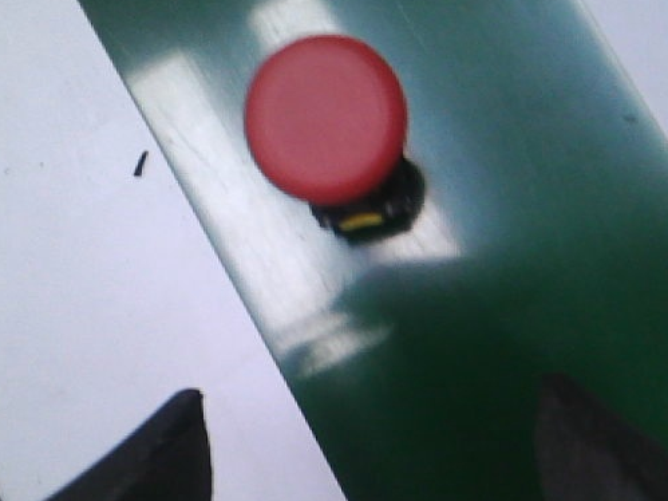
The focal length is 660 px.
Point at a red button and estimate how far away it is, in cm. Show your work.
Pixel: (324, 101)
Opposite edges: (325, 35), (325, 205)
Span in pixels = 205 - 35 = 170 px
Physical span ≈ 3.7 cm
Depth = focal length * physical span / span in pixels = 660 * 3.7 / 170 = 14.4 cm
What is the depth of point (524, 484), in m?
0.211
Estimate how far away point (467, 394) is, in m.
0.213
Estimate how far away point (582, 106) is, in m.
0.212
